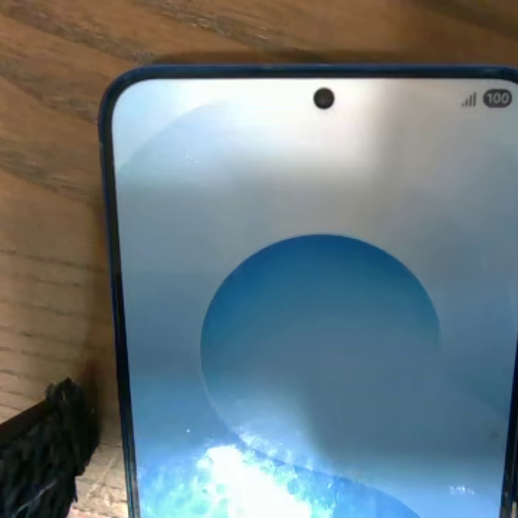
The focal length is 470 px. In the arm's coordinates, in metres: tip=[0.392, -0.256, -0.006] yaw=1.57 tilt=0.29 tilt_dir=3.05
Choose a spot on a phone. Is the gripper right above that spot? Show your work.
Phone: pixel (324, 189)
Spot straight below the gripper: (292, 424)
Error right in the picture ~ 0.005 m
Error up in the picture ~ 0.047 m
Picture right, in the arm's axes = (cos(yaw), sin(yaw)) = (cos(1.57), sin(1.57)) = (0.001, 1.000)
Picture up, in the arm's axes = (-sin(yaw), cos(yaw)) = (-1.000, 0.001)
Move = error right * picture right + error up * picture up = 0.005 * (0.001, 1.000) + 0.047 * (-1.000, 0.001) = (-0.047, 0.005) m
New position = tip + move = (0.392, -0.256) + (-0.047, 0.005) = (0.345, -0.251) m
Distance to move = sqrt((-0.047)**2 + 0.005**2) = 0.047 m
Lined up (within 0.02 m)? 0.047 >= 0.02, so no
